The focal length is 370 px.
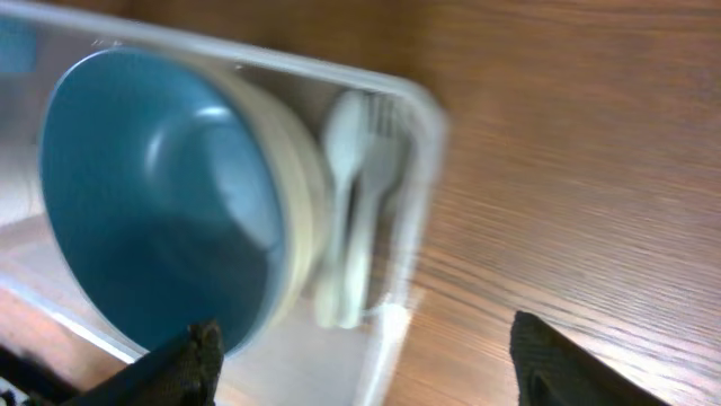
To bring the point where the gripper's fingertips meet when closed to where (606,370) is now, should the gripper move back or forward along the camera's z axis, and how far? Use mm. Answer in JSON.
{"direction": "back", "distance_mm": 29}

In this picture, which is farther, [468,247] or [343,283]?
[343,283]

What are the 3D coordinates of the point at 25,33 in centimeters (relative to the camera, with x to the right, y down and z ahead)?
(-30.3, -15.3, 33.1)

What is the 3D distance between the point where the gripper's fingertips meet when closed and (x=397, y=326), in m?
0.172

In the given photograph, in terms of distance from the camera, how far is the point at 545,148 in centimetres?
19.4

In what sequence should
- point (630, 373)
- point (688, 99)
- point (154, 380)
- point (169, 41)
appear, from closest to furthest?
point (154, 380)
point (688, 99)
point (630, 373)
point (169, 41)

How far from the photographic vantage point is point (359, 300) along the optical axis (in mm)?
260

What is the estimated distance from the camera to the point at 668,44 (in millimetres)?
165

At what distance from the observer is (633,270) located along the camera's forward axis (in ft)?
0.628

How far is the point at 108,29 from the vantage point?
29.3cm

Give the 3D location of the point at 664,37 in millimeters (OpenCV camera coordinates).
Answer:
(140, -75, 165)

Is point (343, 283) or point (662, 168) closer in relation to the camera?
point (662, 168)

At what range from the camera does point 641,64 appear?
0.559 ft

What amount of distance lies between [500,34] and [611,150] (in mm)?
82

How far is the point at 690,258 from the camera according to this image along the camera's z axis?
0.181 metres

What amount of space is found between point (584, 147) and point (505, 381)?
6.03 inches

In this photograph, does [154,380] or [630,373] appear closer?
[154,380]

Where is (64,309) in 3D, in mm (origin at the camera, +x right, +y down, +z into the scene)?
(-344, 127, 426)

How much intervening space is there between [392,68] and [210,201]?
15.1 cm

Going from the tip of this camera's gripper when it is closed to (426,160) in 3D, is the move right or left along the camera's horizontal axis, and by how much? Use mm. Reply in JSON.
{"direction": "right", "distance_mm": 42}

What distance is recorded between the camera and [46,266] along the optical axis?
0.417 m

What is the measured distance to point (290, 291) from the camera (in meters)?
0.184

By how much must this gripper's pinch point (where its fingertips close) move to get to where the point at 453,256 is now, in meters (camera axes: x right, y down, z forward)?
(0.060, -0.001, 0.133)

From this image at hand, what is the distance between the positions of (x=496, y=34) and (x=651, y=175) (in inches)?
4.12

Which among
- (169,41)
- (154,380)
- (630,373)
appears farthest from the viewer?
(169,41)

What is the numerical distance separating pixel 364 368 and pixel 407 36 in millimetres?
231

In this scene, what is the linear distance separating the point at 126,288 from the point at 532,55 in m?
0.278
